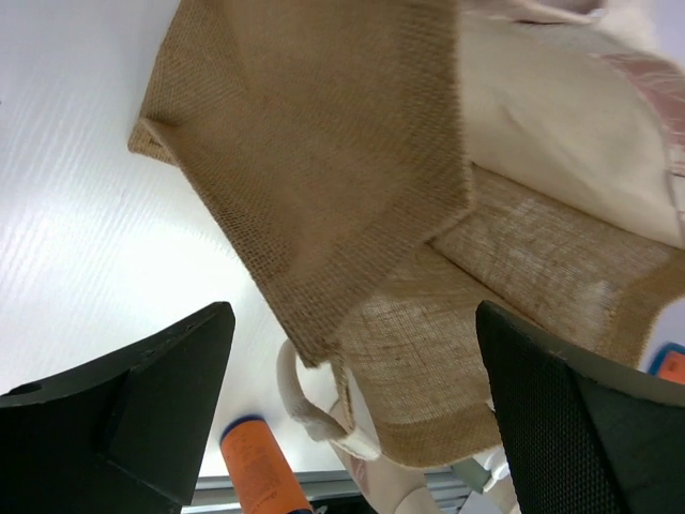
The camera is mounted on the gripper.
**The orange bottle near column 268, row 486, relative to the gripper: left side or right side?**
left

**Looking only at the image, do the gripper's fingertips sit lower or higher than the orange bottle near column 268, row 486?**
higher

